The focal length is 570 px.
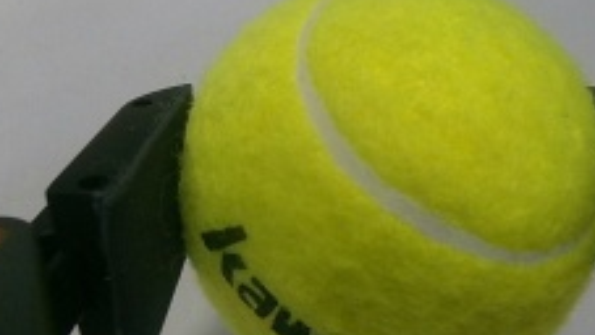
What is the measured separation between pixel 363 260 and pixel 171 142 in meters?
0.042

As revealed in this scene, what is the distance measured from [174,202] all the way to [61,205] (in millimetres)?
23

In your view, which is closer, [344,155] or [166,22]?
[344,155]

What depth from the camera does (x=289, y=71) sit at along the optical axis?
0.076 meters

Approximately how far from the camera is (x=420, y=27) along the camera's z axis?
0.076m

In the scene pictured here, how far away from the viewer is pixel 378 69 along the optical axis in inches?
2.84

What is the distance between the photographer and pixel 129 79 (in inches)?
7.22

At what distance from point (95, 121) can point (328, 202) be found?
0.123 metres

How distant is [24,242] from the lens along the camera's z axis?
0.247 ft

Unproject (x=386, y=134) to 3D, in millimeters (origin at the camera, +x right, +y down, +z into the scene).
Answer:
(11, -4, 69)

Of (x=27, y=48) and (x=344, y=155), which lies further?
(x=27, y=48)

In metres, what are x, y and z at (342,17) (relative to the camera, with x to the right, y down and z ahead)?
(0.006, -0.021, 0.079)

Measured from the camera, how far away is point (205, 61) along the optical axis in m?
0.190

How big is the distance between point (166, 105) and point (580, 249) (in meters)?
0.071

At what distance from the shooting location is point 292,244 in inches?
2.95

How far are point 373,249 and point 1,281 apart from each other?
44 mm

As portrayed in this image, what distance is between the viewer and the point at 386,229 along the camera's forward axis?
0.069m

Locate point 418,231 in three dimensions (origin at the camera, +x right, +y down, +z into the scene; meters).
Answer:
(0.015, 0.008, 0.069)

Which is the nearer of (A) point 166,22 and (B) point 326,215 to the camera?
(B) point 326,215

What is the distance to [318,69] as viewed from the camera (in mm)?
74

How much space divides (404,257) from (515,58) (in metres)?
0.031
